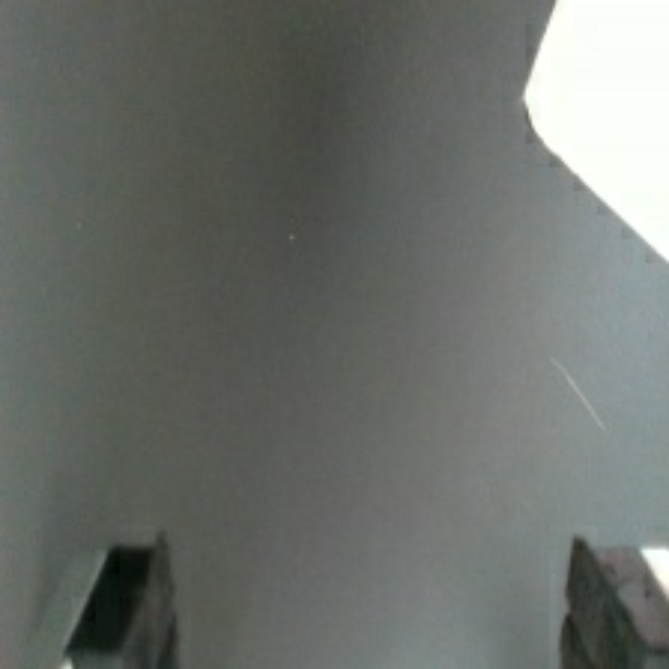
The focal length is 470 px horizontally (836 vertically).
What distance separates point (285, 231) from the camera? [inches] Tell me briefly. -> That's 6.3 inches.
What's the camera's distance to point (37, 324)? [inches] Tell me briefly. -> Depth: 6.6 inches.
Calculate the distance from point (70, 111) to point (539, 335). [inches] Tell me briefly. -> Approximately 6.4 inches.
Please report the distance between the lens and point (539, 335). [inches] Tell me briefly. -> I'd say 6.5 inches.
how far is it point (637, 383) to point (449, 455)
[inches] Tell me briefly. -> roughly 2.6 inches
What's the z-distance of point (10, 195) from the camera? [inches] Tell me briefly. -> Maybe 6.3 inches.
